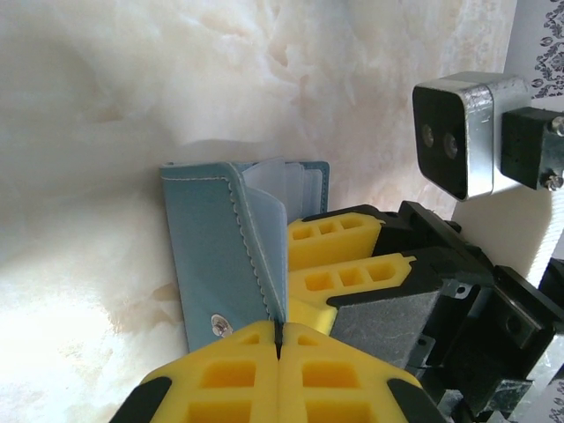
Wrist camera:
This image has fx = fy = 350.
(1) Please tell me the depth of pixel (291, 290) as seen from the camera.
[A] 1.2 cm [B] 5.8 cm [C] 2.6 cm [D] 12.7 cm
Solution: [D]
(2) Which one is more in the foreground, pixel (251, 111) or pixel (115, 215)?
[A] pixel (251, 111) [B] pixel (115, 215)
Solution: [B]
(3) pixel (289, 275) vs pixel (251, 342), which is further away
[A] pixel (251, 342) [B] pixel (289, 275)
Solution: [B]
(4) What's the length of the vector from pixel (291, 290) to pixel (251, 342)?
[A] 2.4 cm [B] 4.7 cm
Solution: [B]
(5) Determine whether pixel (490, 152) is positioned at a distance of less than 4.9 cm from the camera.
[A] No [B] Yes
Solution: [A]
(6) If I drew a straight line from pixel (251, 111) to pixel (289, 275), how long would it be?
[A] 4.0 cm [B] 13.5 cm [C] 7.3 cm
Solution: [C]
